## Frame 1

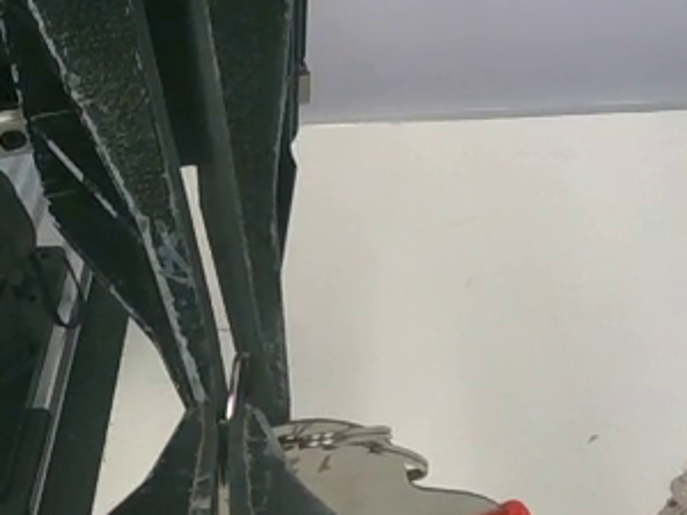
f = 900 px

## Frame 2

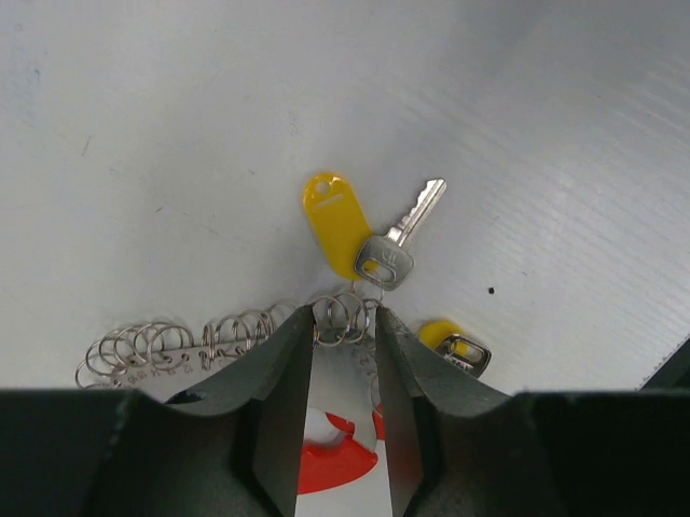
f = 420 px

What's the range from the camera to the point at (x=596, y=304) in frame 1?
around 0.570 m

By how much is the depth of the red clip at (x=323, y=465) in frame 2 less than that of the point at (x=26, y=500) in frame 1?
0.257 m

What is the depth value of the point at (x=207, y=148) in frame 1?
around 0.156 m

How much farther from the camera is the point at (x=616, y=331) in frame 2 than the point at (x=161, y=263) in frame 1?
0.023 m

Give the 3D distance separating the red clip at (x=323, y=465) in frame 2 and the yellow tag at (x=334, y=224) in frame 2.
around 0.120 m

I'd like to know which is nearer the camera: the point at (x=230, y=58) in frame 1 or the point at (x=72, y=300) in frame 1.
the point at (x=230, y=58) in frame 1

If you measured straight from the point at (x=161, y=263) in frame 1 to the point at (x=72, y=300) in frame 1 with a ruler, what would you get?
around 0.442 m

